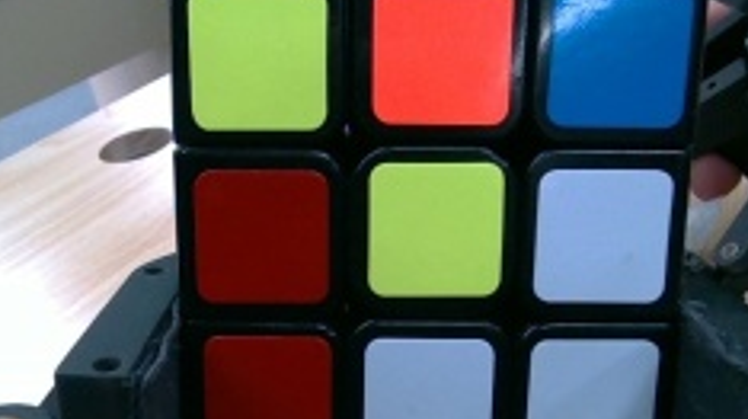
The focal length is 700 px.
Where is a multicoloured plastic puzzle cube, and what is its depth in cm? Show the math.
Position in the image: (436, 110)
Edges: (180, 219), (682, 219)
Apparent size = 682 - 180 = 502 px
Real size ≈ 5.9 cm
Depth = focal length · real size / apparent size = 700 · 5.9 / 502 = 8.2 cm
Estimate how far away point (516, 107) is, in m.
0.078
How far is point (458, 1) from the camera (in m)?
0.076
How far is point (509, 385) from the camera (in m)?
0.084
